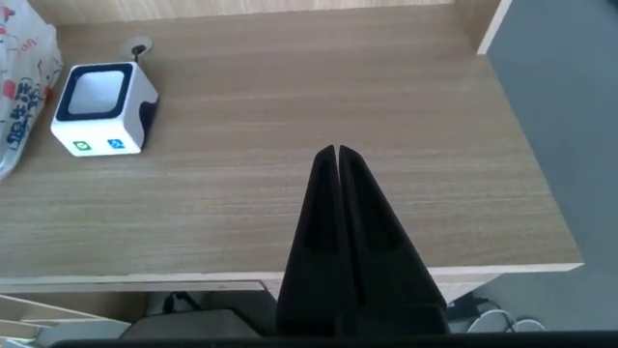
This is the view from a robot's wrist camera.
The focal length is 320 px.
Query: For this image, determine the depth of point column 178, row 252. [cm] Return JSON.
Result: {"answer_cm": 30.3}
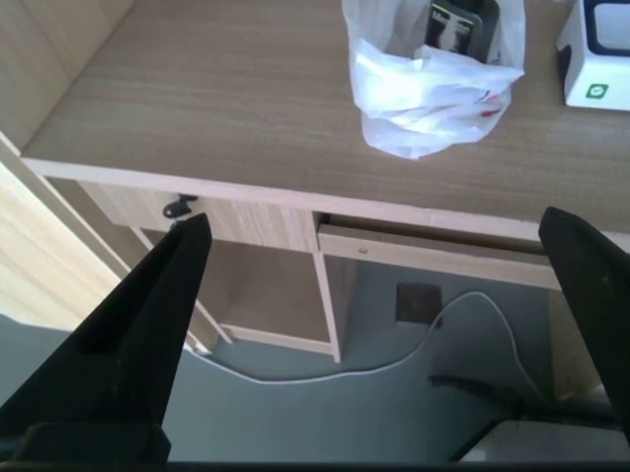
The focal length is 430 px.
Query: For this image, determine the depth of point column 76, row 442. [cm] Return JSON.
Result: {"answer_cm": 6.6}
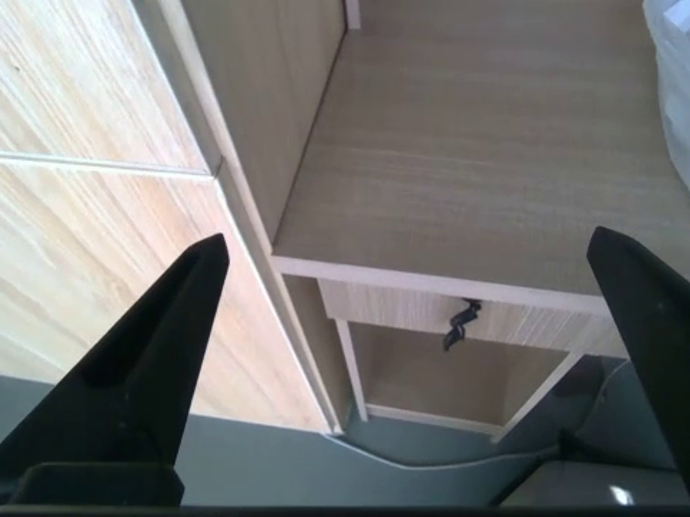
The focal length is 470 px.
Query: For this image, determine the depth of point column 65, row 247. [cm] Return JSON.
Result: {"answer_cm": 38.4}
